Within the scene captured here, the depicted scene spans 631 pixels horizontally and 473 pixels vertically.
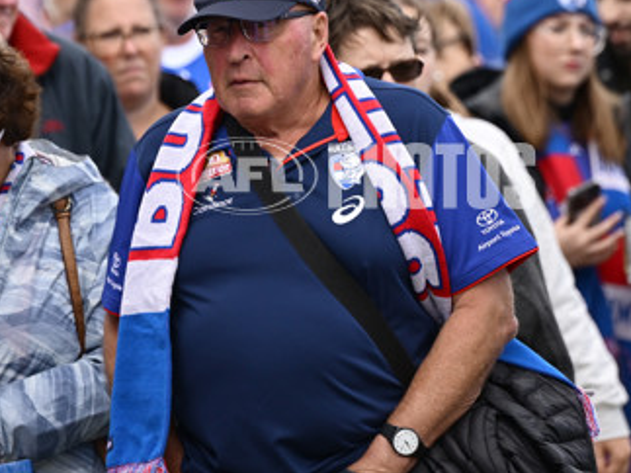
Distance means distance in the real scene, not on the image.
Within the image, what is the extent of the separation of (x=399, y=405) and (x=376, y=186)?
0.51 meters

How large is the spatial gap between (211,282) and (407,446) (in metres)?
0.63

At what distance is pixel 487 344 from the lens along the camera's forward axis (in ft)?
29.7

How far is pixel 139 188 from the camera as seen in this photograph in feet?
31.1

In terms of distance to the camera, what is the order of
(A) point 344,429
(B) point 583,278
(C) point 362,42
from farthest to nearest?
(B) point 583,278
(C) point 362,42
(A) point 344,429

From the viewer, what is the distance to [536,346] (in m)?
10.3

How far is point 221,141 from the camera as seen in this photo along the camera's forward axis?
948 centimetres

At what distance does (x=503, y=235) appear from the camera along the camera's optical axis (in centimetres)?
912

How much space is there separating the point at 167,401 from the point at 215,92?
795 mm

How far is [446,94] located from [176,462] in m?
3.52

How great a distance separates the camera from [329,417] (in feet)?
29.6

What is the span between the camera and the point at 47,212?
10454mm

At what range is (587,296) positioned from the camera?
522 inches

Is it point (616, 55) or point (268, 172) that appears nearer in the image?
point (268, 172)

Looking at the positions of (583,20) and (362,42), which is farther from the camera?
(583,20)

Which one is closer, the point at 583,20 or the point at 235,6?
the point at 235,6

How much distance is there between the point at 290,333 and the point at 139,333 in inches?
15.0

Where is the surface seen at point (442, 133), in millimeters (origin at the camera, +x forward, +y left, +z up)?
(9299, -304, 245)

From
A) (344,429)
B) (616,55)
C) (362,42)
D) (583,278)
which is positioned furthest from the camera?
(616,55)

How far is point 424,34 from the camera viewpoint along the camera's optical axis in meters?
12.2

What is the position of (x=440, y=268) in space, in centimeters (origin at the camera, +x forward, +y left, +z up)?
(909, -29, -8)

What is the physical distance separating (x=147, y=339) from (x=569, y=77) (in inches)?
186

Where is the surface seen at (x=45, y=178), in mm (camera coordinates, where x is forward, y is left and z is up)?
(10461, 724, 155)
